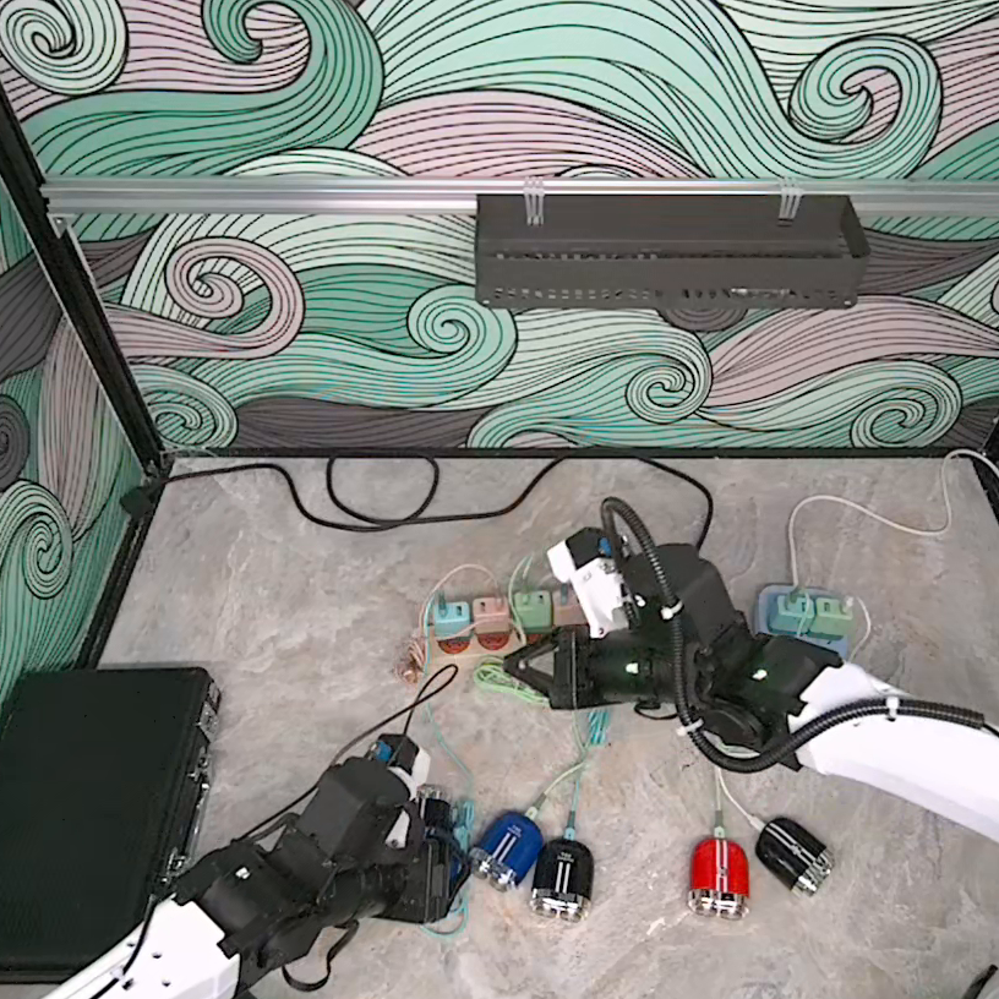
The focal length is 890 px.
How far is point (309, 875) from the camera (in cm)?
62.6
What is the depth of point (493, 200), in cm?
96.4
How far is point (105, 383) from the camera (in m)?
1.15
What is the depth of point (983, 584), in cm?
109.7
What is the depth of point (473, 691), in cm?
99.8
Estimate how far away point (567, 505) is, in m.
1.19
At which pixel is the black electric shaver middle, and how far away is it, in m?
(564, 879), 0.835 m
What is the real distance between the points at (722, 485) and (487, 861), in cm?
59.6
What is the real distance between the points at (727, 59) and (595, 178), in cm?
17.4
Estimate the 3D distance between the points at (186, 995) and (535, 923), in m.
0.38
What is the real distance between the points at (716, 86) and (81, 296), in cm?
76.1
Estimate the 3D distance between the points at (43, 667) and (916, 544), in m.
1.06
